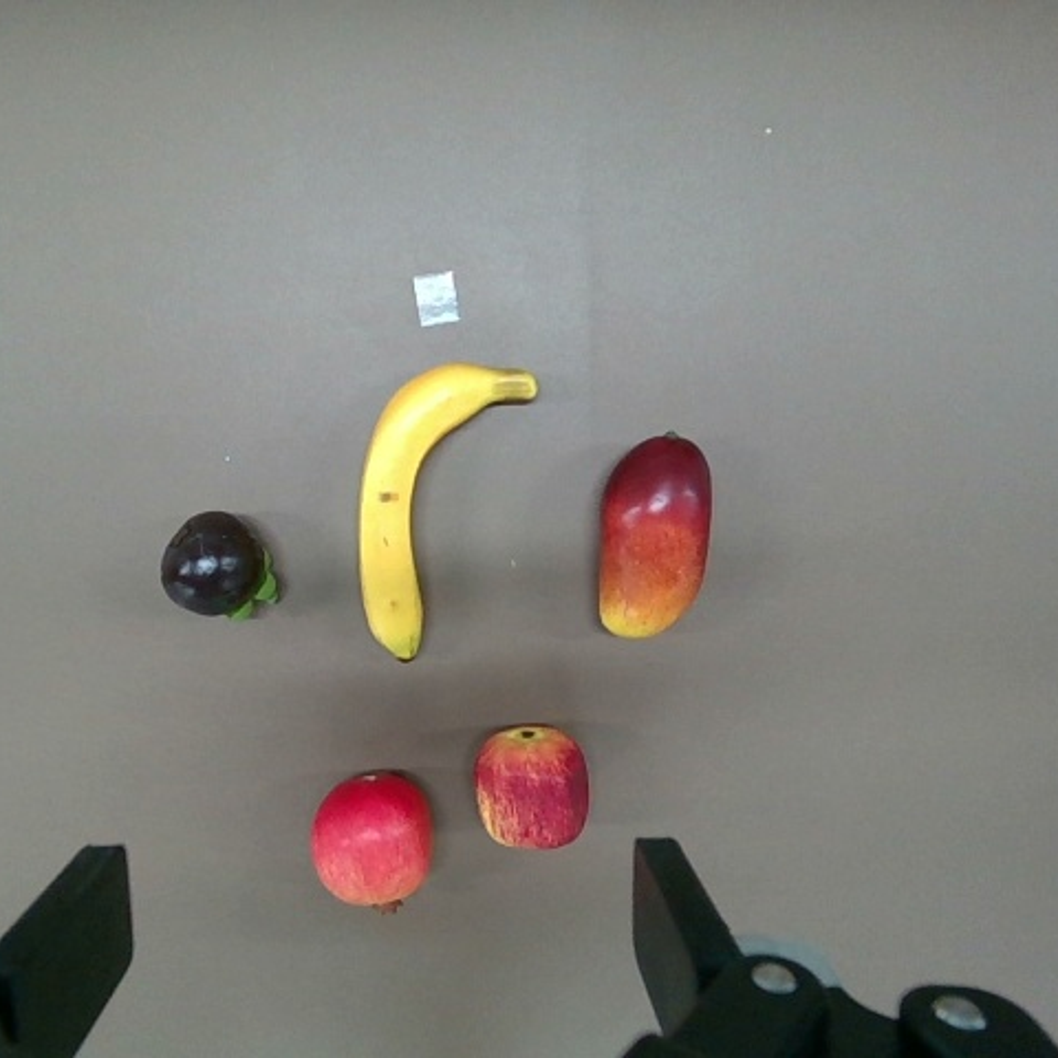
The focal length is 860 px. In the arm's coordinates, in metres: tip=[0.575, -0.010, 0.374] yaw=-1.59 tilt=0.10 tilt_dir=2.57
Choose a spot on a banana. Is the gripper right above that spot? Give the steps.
Banana: pixel (441, 397)
Spot straight below the gripper: (455, 535)
Offset right in the image ≈ -0.005 m
Offset up in the image ≈ 0.086 m
Image right, in the arm's axes = (cos(yaw), sin(yaw)) = (cos(-1.59), sin(-1.59)) = (-0.019, -1.000)
Image up, in the arm's axes = (-sin(yaw), cos(yaw)) = (1.000, -0.019)
Move = offset right × image right + offset up × image up = -0.005 × (-0.019, -1.000) + 0.086 × (1.000, -0.019) = (0.086, 0.003) m
Goal = tip + move = (0.575, -0.010) + (0.086, 0.003) = (0.661, -0.007) m
Distance to move = √(0.086² + 0.003²) = 0.086 m
Lined up (within 0.02 m)? 0.086 ≥ 0.02, so no
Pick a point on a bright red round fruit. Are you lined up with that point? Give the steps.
Bright red round fruit: pixel (373, 827)
Spot straight below the gripper: (455, 535)
Offset right in the image ≈ -0.049 m
Offset up in the image ≈ -0.165 m
Image right, in the arm's axes = (cos(yaw), sin(yaw)) = (cos(-1.59), sin(-1.59)) = (-0.019, -1.000)
Image up, in the arm's axes = (-sin(yaw), cos(yaw)) = (1.000, -0.019)
Move = offset right × image right + offset up × image up = -0.049 × (-0.019, -1.000) + (-0.165) × (1.000, -0.019) = (-0.164, 0.052) m
Goal = tip + move = (0.575, -0.010) + (-0.164, 0.052) = (0.411, 0.042) m
Distance to move = √((-0.164)² + 0.052²) = 0.172 m
Lined up (within 0.02 m)? 0.172 ≥ 0.02, so no
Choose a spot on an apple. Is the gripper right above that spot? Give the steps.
Apple: pixel (530, 770)
Spot straight below the gripper: (455, 535)
Offset right in the image ≈ 0.045 m
Offset up in the image ≈ -0.132 m
Image right, in the arm's axes = (cos(yaw), sin(yaw)) = (cos(-1.59), sin(-1.59)) = (-0.019, -1.000)
Image up, in the arm's axes = (-sin(yaw), cos(yaw)) = (1.000, -0.019)
Move = offset right × image right + offset up × image up = 0.045 × (-0.019, -1.000) + (-0.132) × (1.000, -0.019) = (-0.133, -0.042) m
Goal = tip + move = (0.575, -0.010) + (-0.133, -0.042) = (0.442, -0.052) m
Distance to move = √((-0.133)² + (-0.042)²) = 0.139 m
Lined up (within 0.02 m)? 0.139 ≥ 0.02, so no
